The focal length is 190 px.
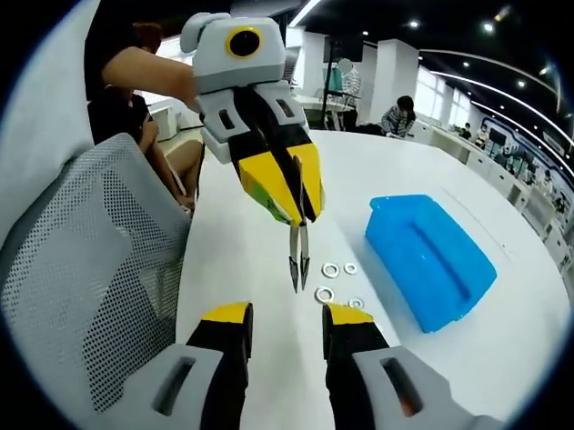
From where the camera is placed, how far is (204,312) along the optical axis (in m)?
0.149

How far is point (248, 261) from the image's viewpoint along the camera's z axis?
0.659ft

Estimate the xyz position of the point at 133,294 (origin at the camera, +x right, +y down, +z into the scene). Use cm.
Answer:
(-16.1, 8.2, 14.0)

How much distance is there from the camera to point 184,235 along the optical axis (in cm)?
24.9

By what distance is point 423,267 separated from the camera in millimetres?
139

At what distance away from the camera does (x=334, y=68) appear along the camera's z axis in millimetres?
1424

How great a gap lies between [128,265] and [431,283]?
0.992 feet

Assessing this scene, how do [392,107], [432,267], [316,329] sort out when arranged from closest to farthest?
1. [316,329]
2. [432,267]
3. [392,107]

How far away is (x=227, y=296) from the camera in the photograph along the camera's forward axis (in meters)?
0.165

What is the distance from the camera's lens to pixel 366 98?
3.742 metres

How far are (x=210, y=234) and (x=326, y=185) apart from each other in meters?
0.216

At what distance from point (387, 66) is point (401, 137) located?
2.595 m

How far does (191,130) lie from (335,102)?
3.414m

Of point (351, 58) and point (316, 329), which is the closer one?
point (316, 329)

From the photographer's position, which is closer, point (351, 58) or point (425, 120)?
point (351, 58)

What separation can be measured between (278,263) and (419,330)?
6.67 inches

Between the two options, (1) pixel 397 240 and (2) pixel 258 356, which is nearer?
(2) pixel 258 356

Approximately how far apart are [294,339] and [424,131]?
3382 mm

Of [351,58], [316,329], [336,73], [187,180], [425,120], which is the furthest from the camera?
[425,120]

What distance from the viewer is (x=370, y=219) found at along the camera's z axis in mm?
219

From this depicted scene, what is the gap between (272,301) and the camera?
165 mm

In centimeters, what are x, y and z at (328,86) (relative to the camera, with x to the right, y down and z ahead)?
(40.1, -125.2, 154.1)

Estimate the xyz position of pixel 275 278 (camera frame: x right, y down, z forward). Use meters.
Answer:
(-0.012, 0.064, 0.185)
